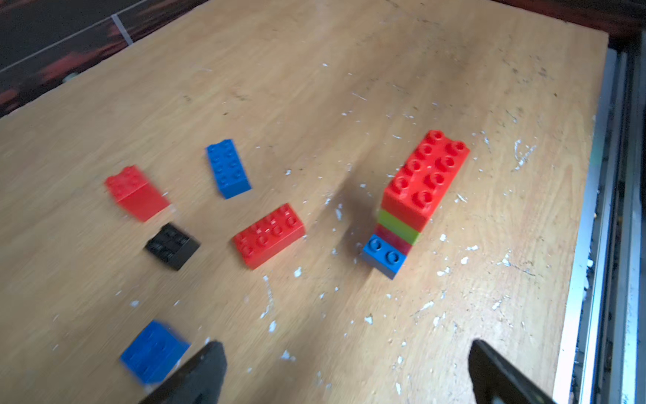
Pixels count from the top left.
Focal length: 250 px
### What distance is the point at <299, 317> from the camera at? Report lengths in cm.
Depth: 22.4 centimetres.

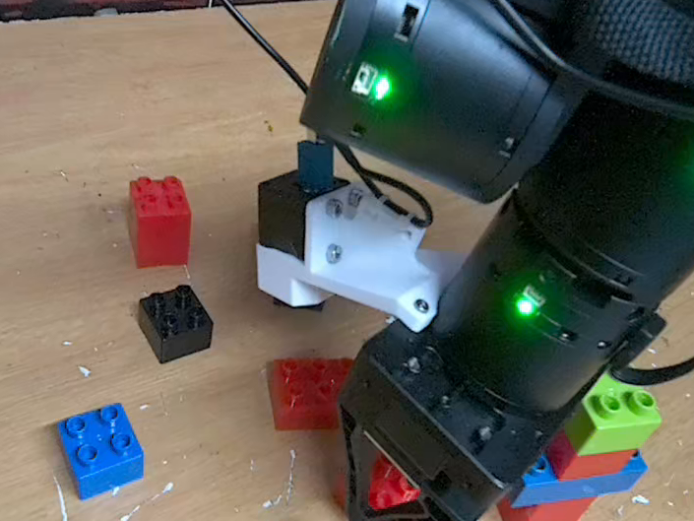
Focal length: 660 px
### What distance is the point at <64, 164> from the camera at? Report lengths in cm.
Depth: 44.6 centimetres.

